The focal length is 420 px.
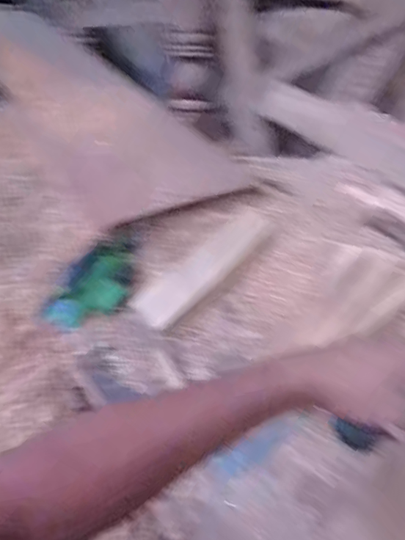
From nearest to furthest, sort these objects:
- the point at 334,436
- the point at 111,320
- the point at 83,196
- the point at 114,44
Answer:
the point at 334,436 < the point at 111,320 < the point at 83,196 < the point at 114,44

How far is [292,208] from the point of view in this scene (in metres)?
1.077

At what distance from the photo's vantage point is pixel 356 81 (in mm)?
1198

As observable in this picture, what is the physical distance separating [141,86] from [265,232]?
1.456m

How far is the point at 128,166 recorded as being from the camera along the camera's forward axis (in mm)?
1810

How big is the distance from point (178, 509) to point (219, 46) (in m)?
1.604

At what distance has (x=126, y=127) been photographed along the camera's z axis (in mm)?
1848

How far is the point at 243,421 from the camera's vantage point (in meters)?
0.337

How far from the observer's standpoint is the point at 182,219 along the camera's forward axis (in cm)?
102.8

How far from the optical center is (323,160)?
3.858 feet

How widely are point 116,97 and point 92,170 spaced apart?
1.399 feet

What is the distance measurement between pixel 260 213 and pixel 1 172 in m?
0.857

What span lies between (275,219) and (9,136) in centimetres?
121.8

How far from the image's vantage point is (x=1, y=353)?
99.1 centimetres

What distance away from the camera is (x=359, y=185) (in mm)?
1108

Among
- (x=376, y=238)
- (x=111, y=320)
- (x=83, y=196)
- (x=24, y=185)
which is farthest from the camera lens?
(x=83, y=196)

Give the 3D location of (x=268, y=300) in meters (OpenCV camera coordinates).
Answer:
(0.158, 0.073, 0.997)

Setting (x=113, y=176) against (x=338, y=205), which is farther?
(x=113, y=176)

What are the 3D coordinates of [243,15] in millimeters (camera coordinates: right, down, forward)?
(150, -939, 1541)

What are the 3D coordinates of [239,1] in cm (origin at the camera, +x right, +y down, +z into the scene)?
(13.6, -98.1, 153.1)

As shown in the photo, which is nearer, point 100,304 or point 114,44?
point 100,304

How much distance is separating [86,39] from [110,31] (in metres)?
0.141

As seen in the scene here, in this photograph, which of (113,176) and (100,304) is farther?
(113,176)
